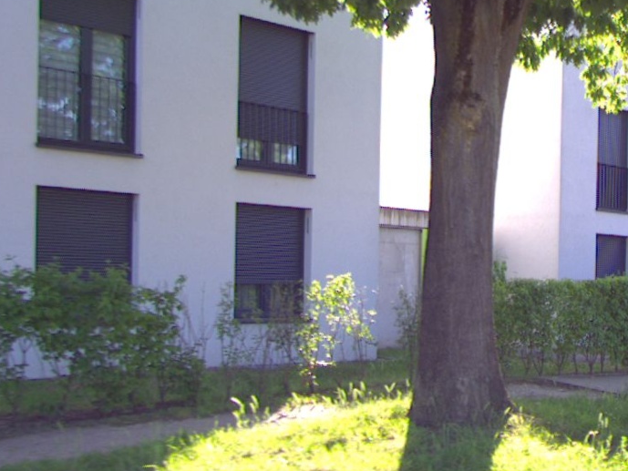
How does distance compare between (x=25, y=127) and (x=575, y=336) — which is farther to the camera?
(x=25, y=127)

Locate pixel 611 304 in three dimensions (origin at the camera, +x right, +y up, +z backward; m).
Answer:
(4.26, -0.95, -12.48)

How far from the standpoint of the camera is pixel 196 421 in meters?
8.08

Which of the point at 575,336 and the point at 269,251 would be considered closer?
the point at 575,336

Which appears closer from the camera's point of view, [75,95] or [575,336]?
[575,336]

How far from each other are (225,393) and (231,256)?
17.1ft

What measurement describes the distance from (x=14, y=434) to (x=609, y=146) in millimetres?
16050

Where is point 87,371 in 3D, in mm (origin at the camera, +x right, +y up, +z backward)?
(-1993, -1183, -8446)

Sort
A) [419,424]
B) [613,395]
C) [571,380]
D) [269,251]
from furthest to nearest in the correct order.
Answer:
[269,251], [571,380], [613,395], [419,424]

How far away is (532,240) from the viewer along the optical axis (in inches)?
772

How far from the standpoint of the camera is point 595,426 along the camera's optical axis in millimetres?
7037

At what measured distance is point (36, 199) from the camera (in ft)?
42.5

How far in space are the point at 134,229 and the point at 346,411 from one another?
6.81m

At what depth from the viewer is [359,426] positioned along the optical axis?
7232mm

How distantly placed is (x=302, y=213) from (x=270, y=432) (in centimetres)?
847

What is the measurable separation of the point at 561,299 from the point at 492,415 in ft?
16.4

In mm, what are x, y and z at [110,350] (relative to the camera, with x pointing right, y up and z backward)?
(-1818, -1017, -8603)

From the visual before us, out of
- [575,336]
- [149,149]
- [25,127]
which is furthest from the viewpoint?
[149,149]

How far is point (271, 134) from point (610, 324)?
20.3 ft

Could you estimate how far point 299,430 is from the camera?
7043 millimetres

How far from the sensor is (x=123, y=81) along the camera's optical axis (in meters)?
13.8

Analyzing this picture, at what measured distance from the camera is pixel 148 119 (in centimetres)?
1375

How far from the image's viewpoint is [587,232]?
63.8 ft
